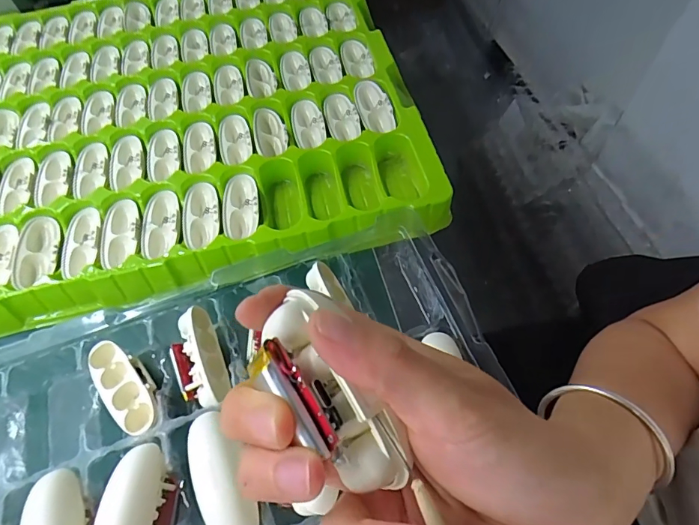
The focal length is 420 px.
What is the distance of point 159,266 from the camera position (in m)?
0.292

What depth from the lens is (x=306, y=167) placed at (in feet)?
1.148

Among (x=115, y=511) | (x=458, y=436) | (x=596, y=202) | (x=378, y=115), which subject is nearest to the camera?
(x=458, y=436)

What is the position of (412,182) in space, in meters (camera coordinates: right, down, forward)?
(0.050, -0.064, 0.338)

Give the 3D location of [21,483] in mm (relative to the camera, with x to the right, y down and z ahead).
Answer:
(-172, 116, 221)

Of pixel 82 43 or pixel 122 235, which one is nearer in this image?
pixel 122 235

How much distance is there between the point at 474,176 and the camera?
42.04 inches

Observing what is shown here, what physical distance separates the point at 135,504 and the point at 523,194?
98.0cm

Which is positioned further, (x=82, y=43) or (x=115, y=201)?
(x=82, y=43)

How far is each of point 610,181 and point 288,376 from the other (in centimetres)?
83.1

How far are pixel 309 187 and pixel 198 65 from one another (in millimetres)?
186

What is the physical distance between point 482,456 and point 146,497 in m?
0.188

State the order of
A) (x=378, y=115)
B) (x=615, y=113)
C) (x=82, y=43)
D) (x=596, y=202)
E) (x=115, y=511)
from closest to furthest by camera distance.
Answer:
(x=115, y=511) < (x=378, y=115) < (x=82, y=43) < (x=596, y=202) < (x=615, y=113)

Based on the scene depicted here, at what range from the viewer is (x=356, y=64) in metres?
0.410

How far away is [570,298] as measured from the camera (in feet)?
2.714

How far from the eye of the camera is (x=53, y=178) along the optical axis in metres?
0.363

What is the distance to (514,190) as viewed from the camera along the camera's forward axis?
1.003 m

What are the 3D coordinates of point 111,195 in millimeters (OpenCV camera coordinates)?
(-185, -52, 327)

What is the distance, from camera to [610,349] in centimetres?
26.1

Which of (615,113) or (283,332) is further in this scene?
(615,113)

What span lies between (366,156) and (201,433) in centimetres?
23.4

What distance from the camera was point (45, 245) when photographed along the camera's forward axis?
324 mm
